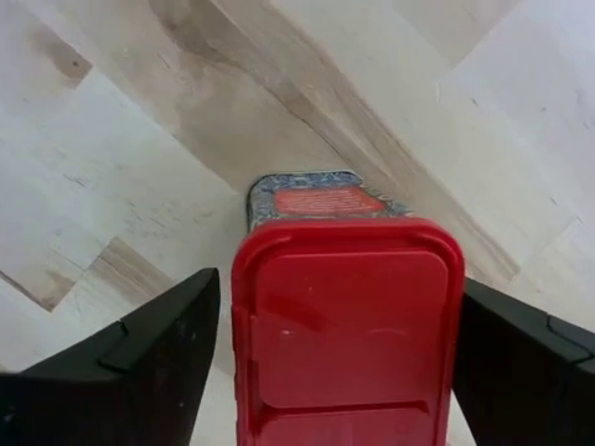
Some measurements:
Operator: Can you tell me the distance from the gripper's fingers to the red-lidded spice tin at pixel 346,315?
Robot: 3.1 centimetres.
